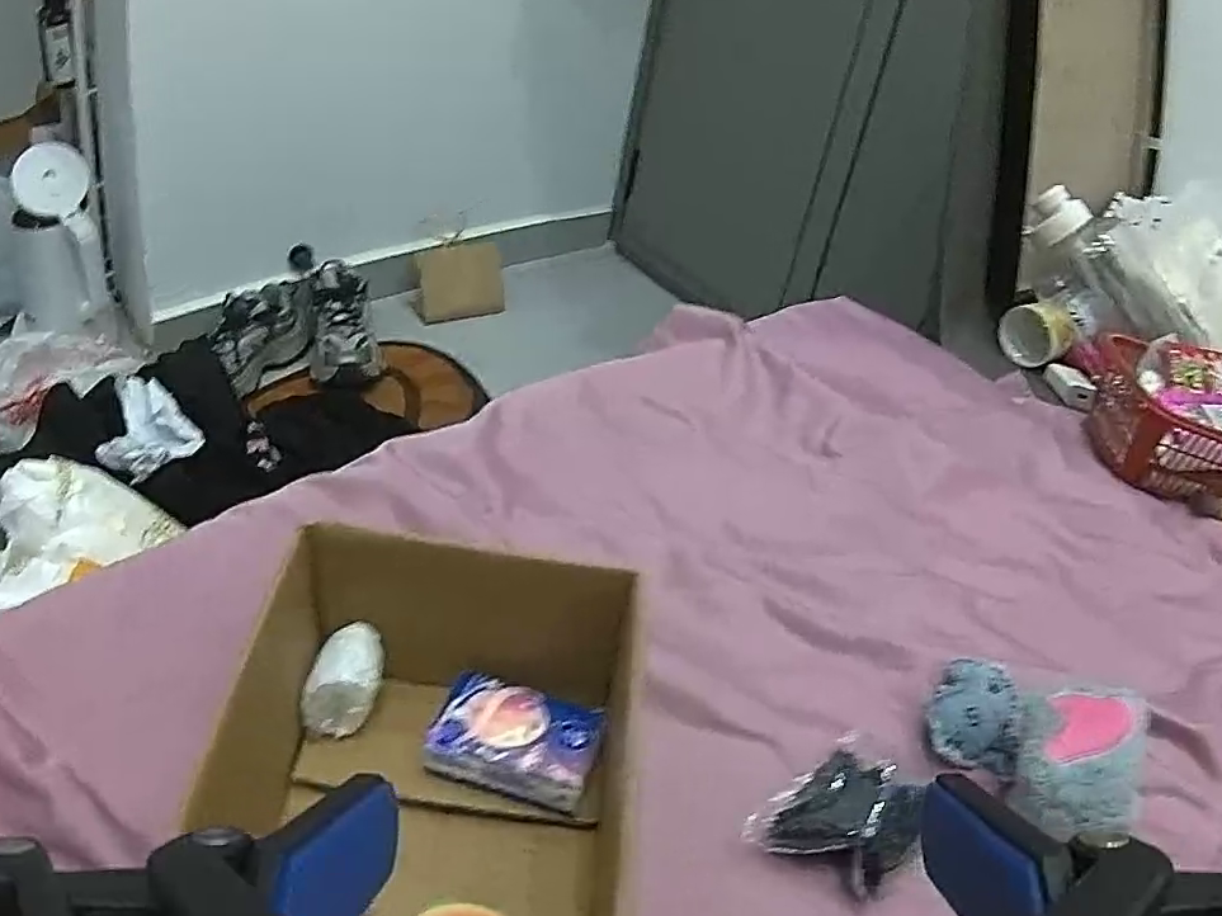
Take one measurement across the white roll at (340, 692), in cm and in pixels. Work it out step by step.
Real size: about 5.5 cm
Edge pixels: (322, 738), (368, 623)
Size in pixels = sqrt((368 - 322)^2 + (738 - 623)^2) = 124 px
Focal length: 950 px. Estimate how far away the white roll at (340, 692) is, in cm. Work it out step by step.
Depth = focal length * real size / size in pixels = 950 * 5.5 / 124 = 42.1 cm
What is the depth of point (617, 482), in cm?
56.2
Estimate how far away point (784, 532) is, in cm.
55.4
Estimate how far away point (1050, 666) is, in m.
0.510
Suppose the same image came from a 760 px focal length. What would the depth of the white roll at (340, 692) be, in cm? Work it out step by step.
Depth = focal length * real size / size in pixels = 760 * 5.5 / 124 = 33.7 cm
